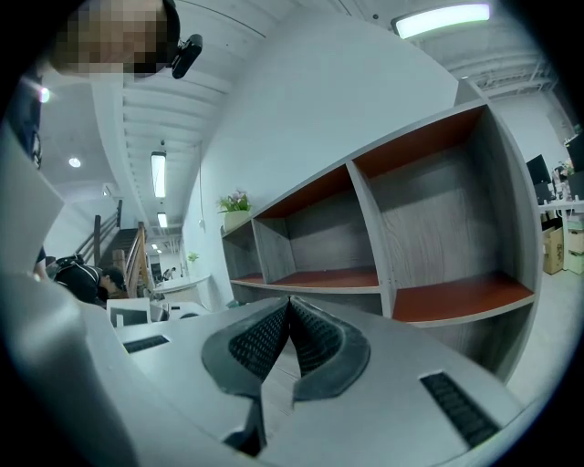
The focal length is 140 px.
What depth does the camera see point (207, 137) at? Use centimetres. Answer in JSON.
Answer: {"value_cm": 130.8}
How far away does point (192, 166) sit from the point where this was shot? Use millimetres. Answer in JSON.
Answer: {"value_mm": 1955}
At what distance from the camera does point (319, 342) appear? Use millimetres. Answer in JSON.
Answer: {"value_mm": 72}
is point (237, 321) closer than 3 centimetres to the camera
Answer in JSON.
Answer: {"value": false}
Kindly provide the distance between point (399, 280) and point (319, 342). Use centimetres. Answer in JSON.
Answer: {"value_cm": 29.8}
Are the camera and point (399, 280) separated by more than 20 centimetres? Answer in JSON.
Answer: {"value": true}
